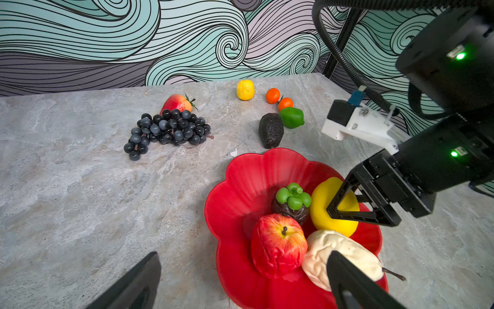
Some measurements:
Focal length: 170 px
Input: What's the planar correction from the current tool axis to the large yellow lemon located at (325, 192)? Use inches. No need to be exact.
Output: 5 inches to the right / 3 inches down
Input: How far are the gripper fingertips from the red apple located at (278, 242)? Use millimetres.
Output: approximately 121 millimetres
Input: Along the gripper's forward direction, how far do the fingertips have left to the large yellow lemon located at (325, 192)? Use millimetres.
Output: approximately 150 millimetres
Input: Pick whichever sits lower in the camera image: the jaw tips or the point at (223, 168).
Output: the jaw tips
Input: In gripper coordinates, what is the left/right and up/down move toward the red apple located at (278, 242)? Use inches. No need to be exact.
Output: 2 inches to the right / 3 inches down
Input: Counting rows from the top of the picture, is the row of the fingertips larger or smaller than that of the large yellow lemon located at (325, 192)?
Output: larger
